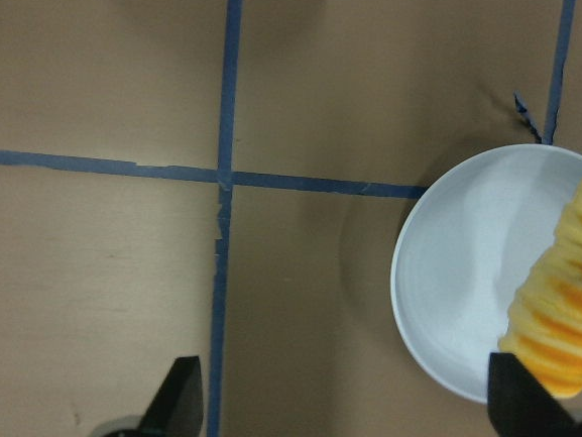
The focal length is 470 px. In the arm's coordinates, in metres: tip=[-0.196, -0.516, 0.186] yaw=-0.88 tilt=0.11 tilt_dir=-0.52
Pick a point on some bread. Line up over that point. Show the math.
Bread: pixel (570, 317)
Going straight down, the gripper lands at: (298, 253)
Offset right in the picture ≈ 0.144 m
Offset up in the picture ≈ -0.020 m
Picture right, in the arm's axes = (cos(yaw), sin(yaw)) = (cos(-0.88), sin(-0.88)) = (0.637, -0.771)
Picture up, in the arm's axes = (-sin(yaw), cos(yaw)) = (0.771, 0.637)
Move = offset right × picture right + offset up × picture up = 0.144 × (0.637, -0.771) + (-0.020) × (0.771, 0.637) = (0.076, -0.124) m
New position = tip + move = (-0.196, -0.516) + (0.076, -0.124) = (-0.120, -0.640) m
Length of the move = √(0.076² + (-0.124)²) = 0.145 m
Lined up already (within 0.02 m)? 0.145 ≥ 0.02, so no
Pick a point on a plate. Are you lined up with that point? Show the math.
Plate: pixel (454, 287)
Going straight down, the gripper lands at: (298, 253)
Offset right in the picture ≈ 0.121 m
Offset up in the picture ≈ -0.030 m
Picture right, in the arm's axes = (cos(yaw), sin(yaw)) = (cos(-0.88), sin(-0.88)) = (0.637, -0.771)
Picture up, in the arm's axes = (-sin(yaw), cos(yaw)) = (0.771, 0.637)
Move = offset right × picture right + offset up × picture up = 0.121 × (0.637, -0.771) + (-0.030) × (0.771, 0.637) = (0.054, -0.112) m
New position = tip + move = (-0.196, -0.516) + (0.054, -0.112) = (-0.142, -0.628) m
Length of the move = √(0.054² + (-0.112)²) = 0.124 m
Lined up (within 0.02 m)? 0.124 ≥ 0.02, so no
